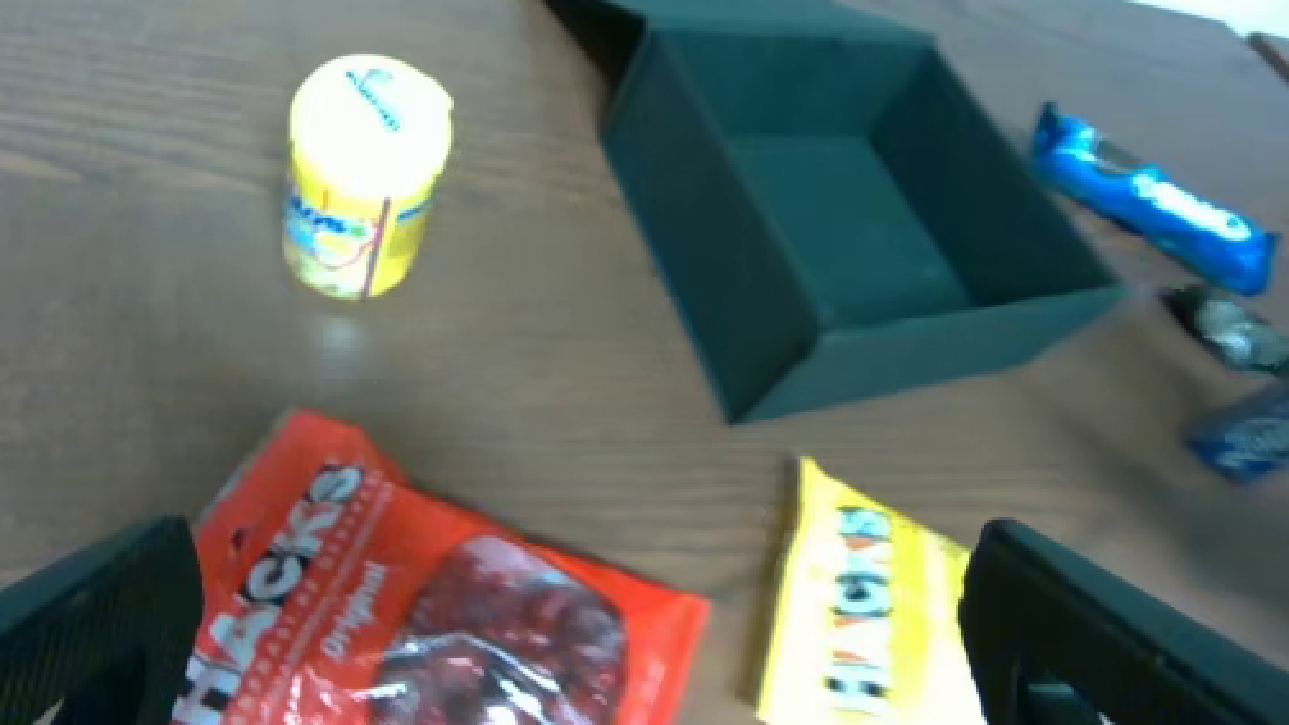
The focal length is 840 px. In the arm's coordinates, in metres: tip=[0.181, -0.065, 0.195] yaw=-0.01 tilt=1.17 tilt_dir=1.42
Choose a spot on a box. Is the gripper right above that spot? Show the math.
Box: pixel (880, 267)
Spot straight below the gripper: below the image
Gap right in the image ~ 0.248 m
Gap up in the image ~ 0.266 m
Image right, in the arm's axes = (cos(yaw), sin(yaw)) = (cos(-0.01), sin(-0.01)) = (1.000, -0.010)
Image up, in the arm's axes = (-sin(yaw), cos(yaw)) = (0.010, 1.000)
Move = gap right * image right + gap up * image up = 0.248 * (1.000, -0.010) + 0.266 * (0.010, 1.000) = (0.251, 0.264) m
Target = tip + move = (0.181, -0.065) + (0.251, 0.264) = (0.432, 0.199) m
Length of the move = sqrt(0.251**2 + 0.264**2) = 0.364 m
Lined up (within 0.02 m)? 0.364 >= 0.02, so no
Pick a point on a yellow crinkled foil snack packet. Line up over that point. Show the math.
Yellow crinkled foil snack packet: pixel (867, 659)
Spot straight below the gripper: below the image
Gap right in the image ~ 0.175 m
Gap up in the image ~ 0.048 m
Image right, in the arm's axes = (cos(yaw), sin(yaw)) = (cos(-0.01), sin(-0.01)) = (1.000, -0.010)
Image up, in the arm's axes = (-sin(yaw), cos(yaw)) = (0.010, 1.000)
Move = gap right * image right + gap up * image up = 0.175 * (1.000, -0.010) + 0.048 * (0.010, 1.000) = (0.175, 0.046) m
Target = tip + move = (0.181, -0.065) + (0.175, 0.046) = (0.356, -0.019) m
Length of the move = sqrt(0.175**2 + 0.046**2) = 0.181 m
Lined up before moving (within 0.02 m)? 0.181 >= 0.02, so no
